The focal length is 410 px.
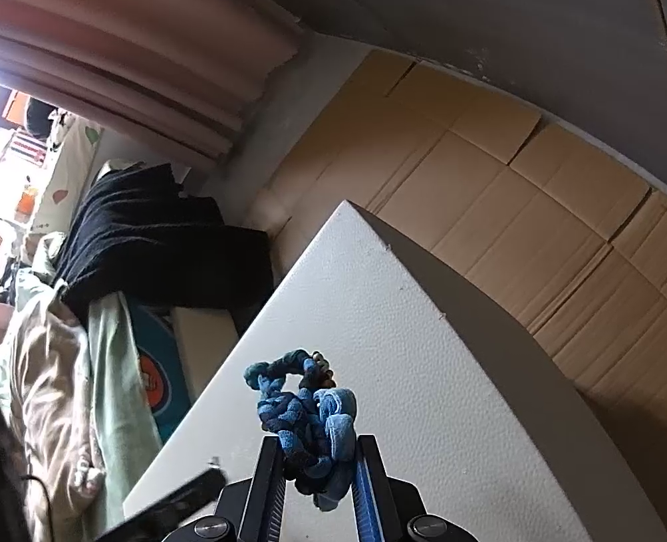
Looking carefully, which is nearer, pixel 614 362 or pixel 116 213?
pixel 614 362

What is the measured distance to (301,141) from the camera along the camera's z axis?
1222 mm

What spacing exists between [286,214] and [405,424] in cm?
100.4

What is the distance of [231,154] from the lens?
1.53 meters

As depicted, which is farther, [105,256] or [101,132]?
[101,132]

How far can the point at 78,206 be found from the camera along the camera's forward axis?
1.44m

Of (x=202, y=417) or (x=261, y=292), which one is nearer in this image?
(x=202, y=417)

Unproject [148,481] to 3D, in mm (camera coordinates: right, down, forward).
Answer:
(-193, 212, 353)

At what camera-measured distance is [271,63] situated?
1390 mm

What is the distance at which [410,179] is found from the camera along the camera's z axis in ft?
2.80

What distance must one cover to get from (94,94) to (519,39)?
4.176 ft

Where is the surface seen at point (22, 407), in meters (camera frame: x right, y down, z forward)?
(-0.646, 0.251, 0.635)

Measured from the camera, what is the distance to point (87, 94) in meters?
1.13

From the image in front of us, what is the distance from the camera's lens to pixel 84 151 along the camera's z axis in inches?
53.27

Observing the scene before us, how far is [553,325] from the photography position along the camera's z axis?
1.793ft

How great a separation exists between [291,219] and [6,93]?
2.05 metres

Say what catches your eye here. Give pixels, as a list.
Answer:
- blue braided fabric bracelet (309, 421)

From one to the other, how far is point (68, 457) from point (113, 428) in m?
0.10
